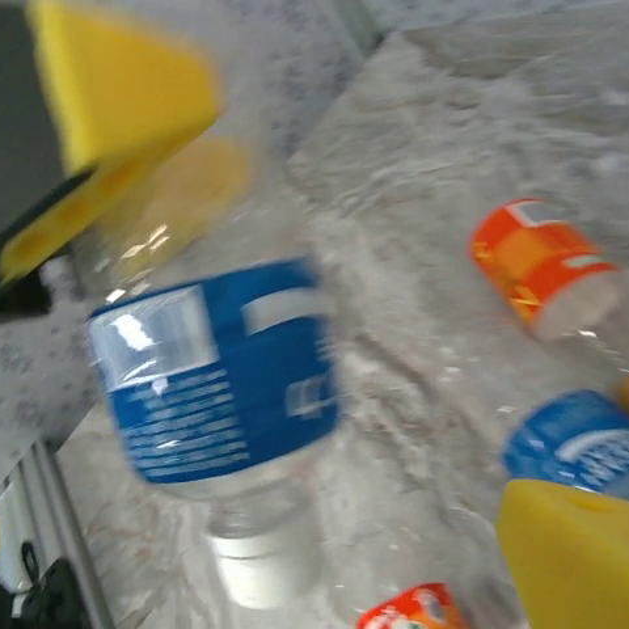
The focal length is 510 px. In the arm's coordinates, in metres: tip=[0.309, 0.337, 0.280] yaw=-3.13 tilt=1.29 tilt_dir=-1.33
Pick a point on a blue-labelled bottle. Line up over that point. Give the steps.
Blue-labelled bottle: at (214, 380)
Going straight down, the gripper lands: below the image
Error right in the image: about -0.008 m
Error up in the image: about 0.032 m
Image right, in the arm's axes = (cos(yaw), sin(yaw)) = (cos(-3.13), sin(-3.13)) = (-1.000, -0.012)
Image up, in the arm's axes = (-sin(yaw), cos(yaw)) = (0.012, -1.000)
Move = error right * image right + error up * image up = -0.008 * (-1.000, -0.012) + 0.032 * (0.012, -1.000) = (0.008, -0.032) m
New position = tip + move = (0.309, 0.337) + (0.008, -0.032) = (0.317, 0.305) m
Length of the move = sqrt(0.008^2 + (-0.032)^2) = 0.033 m
Lined up before the move (within 0.02 m)? 0.033 >= 0.02, so no
